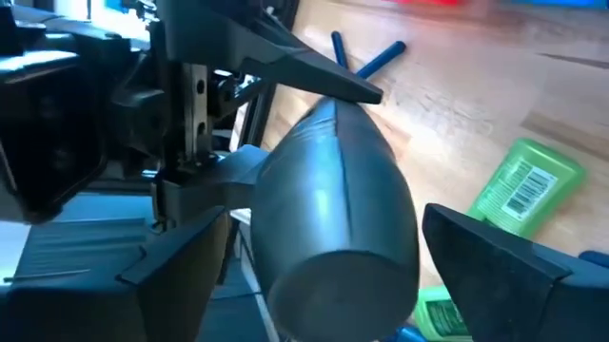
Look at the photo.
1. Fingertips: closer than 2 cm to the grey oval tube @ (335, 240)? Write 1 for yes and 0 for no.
0
